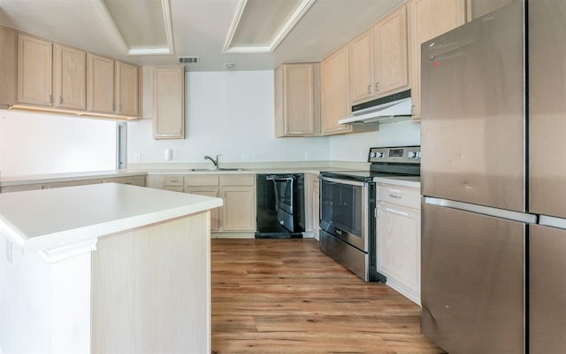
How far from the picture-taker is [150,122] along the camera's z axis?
14.4ft

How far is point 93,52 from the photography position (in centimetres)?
369

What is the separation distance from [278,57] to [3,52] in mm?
2865

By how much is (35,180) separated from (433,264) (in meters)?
3.27

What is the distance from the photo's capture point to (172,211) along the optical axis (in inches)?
42.9

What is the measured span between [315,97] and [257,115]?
3.06 feet

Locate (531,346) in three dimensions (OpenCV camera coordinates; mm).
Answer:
(951, 647, 1160)

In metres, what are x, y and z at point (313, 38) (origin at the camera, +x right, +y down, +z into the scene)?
(0.33, -1.51, 3.32)

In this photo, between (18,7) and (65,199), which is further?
(18,7)

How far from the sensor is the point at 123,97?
404 centimetres

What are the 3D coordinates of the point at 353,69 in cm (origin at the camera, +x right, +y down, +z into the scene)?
(77, -118, 333)

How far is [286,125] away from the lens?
418 cm

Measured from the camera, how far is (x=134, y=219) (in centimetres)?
96

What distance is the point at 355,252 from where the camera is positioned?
2.73 meters

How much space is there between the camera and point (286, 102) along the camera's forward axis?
4160mm

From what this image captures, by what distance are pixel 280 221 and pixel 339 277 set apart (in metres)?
1.44

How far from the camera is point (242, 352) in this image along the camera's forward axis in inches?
64.7

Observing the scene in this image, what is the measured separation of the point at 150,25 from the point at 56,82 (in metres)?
1.29

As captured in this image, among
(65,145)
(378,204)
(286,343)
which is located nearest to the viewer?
(286,343)

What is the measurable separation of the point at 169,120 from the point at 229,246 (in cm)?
196

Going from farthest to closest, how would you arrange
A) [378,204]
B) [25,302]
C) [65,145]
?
[65,145], [378,204], [25,302]

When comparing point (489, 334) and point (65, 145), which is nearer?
point (489, 334)

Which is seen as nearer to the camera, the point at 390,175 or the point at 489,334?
the point at 489,334
